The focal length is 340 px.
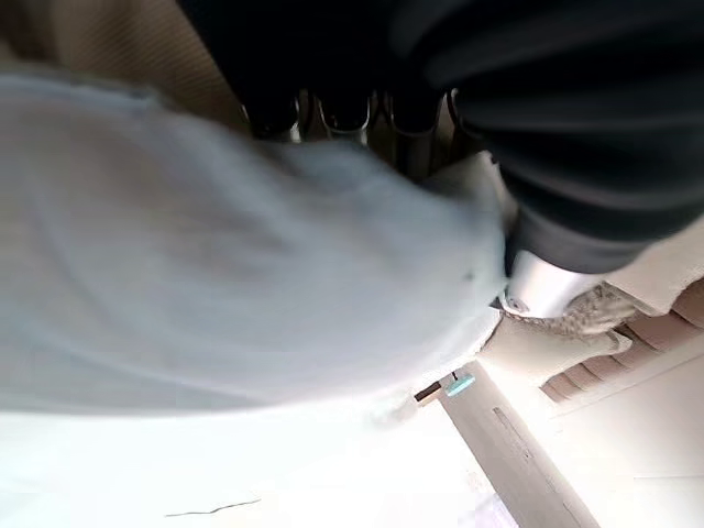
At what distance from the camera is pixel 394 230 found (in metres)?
0.077

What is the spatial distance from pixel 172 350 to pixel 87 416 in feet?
0.078

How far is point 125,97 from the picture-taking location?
64 mm

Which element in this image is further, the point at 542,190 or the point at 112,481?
the point at 112,481

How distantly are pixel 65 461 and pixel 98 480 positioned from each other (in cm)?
3.2

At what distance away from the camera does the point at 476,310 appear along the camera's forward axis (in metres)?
0.095

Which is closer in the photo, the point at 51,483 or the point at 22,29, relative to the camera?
the point at 22,29

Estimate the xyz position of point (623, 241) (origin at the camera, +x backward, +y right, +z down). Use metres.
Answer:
(-0.068, 0.052, -0.008)

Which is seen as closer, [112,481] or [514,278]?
[514,278]

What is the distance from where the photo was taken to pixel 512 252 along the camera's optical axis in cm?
9.1

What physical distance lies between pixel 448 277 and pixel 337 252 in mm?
30

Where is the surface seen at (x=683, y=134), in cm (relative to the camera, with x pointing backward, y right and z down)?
(-4.9, 4.6, -2.1)

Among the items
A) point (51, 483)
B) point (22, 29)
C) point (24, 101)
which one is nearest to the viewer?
point (24, 101)

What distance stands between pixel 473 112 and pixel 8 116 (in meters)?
0.083

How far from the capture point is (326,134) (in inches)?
3.62

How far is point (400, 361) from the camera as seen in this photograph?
0.096 meters

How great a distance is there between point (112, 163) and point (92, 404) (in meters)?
0.051

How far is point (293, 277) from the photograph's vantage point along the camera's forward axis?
0.074 metres

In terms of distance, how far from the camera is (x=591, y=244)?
0.235 feet

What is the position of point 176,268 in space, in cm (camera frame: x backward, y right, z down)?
(-6.9, -3.7, -0.3)

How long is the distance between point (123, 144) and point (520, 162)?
75 millimetres

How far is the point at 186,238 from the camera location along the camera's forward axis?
68 millimetres

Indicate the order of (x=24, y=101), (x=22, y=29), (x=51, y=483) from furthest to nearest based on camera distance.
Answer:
(x=51, y=483) > (x=22, y=29) > (x=24, y=101)
